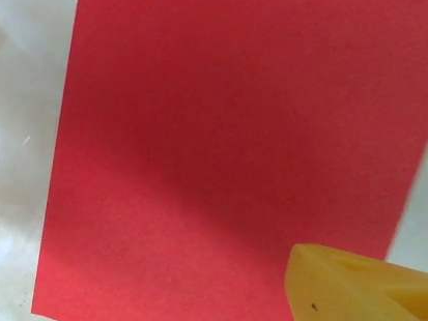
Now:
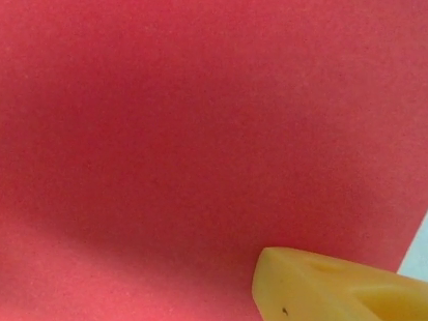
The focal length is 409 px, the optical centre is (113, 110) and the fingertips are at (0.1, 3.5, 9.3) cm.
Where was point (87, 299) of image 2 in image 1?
[142, 279]
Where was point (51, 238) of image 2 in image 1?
[115, 224]
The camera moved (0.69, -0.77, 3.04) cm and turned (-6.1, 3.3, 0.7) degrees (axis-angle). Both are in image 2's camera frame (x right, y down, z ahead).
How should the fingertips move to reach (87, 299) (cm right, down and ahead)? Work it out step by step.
In image 1: (142, 279)
Lens distortion: small
Without the rotation = (142, 279) rotated by (6.1, -3.3, -0.7) degrees = (119, 229)
Disparity in y = 229 - 299 = -70 px
Pixels from centre = 229 - 110 = 119 px
Depth = (focal length · move down - pixels from centre · move ahead) / disparity = (409 · (-0.77) - 119 · 3.04) / (-70) = (-314.93 - 361.76) / (-70) = -676.69 / (-70) = 9.7 cm
Right of the camera = (x - centre x) · depth / focal length = (87 - 113) · 9.7 / 409 = -0.6 cm
Down from the camera = (y - centre y) · depth / focal length = (299 - 110) · 9.7 / 409 = 4.5 cm
Offset = (right, down, depth) - fingertips = (-0.6, 4.5, 9.7) - (0.1, 3.5, 9.3) = (-0.7, 1.0, 0.4) cm
Would the fingertips close on that exact spot? maybe
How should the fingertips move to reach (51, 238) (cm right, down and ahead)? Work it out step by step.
In image 1: (115, 224)
Lens distortion: small
Without the rotation = (115, 224) rotated by (6.1, -3.3, -0.7) degrees = (93, 178)
Disparity in y = 178 - 238 = -60 px
Pixels from centre = 178 - 110 = 68 px
Depth = (focal length · move down - pixels from centre · move ahead) / disparity = (409 · (-0.77) - 68 · 3.04) / (-60) = (-314.93 - 206.72) / (-60) = -521.65 / (-60) = 8.7 cm
Right of the camera = (x - centre x) · depth / focal length = (51 - 113) · 8.7 / 409 = -1.3 cm
Down from the camera = (y - centre y) · depth / focal length = (238 - 110) · 8.7 / 409 = 2.7 cm
Offset = (right, down, depth) - fingertips = (-1.3, 2.7, 8.7) - (0.1, 3.5, 9.3) = (-1.4, -0.8, -0.6) cm
Would the fingertips close on that exact spot? yes
